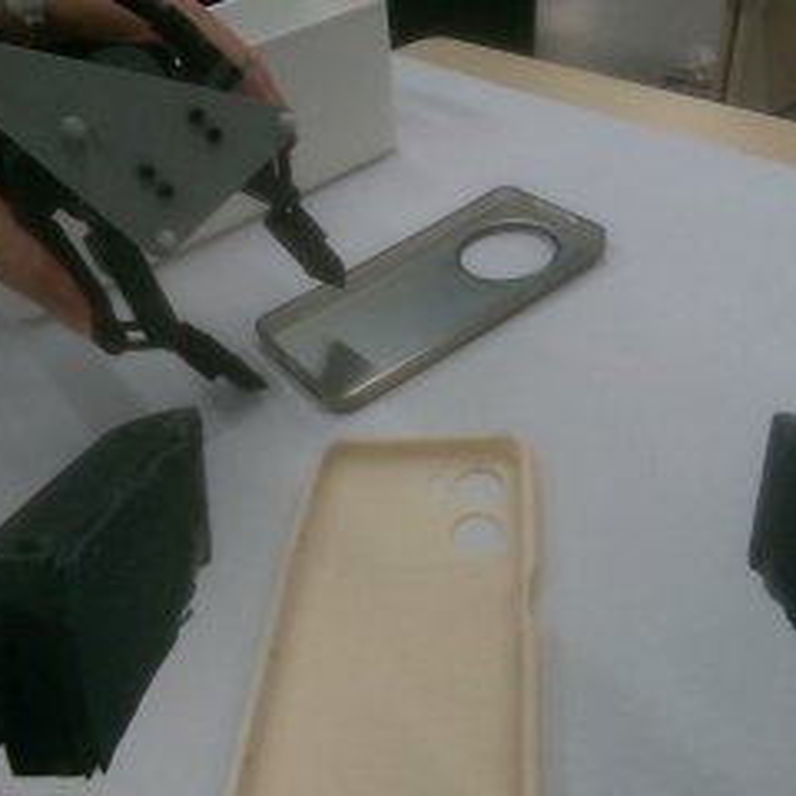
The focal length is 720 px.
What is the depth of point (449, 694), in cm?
20.9
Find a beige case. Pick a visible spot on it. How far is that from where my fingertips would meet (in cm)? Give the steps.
Where the fingertips would meet: at (470, 439), depth ≈ 11.2 cm
Beige case: at (409, 635), depth ≈ 22.5 cm
Forward = object depth - fingertip depth = 22.5 - 11.2 = 11.3 cm
Right of the fingertips ≈ -1.0 cm
Down from the fingertips ≈ 6.8 cm
Distance = √(forward² + right² + down²) = √(11.3² + (-1.0)² + 6.8²) = 13.2 cm
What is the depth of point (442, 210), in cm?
41.6
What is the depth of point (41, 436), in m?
0.32
